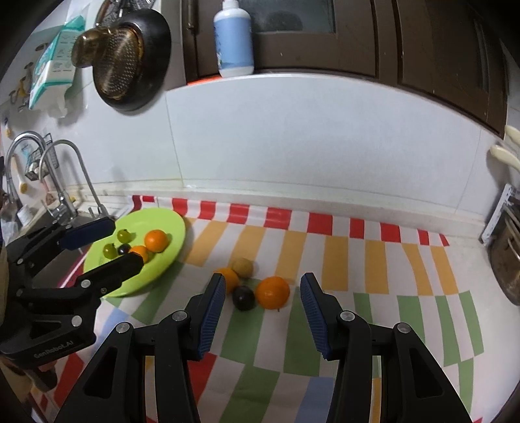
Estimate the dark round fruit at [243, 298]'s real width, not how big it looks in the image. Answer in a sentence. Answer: The true width of the dark round fruit at [243, 298] is 0.026 metres.
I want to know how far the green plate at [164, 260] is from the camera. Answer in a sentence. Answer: From the look of it, the green plate at [164, 260] is 0.271 metres from the camera.
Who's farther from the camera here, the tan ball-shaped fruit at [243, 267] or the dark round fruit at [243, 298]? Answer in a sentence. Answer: Of the tan ball-shaped fruit at [243, 267] and the dark round fruit at [243, 298], the one with the larger depth is the tan ball-shaped fruit.
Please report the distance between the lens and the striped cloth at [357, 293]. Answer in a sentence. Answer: Along the camera's viewing axis, the striped cloth at [357, 293] is 0.230 metres out.
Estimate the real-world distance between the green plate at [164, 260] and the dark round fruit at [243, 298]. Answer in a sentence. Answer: Taking depth into account, the green plate at [164, 260] and the dark round fruit at [243, 298] are 0.139 metres apart.
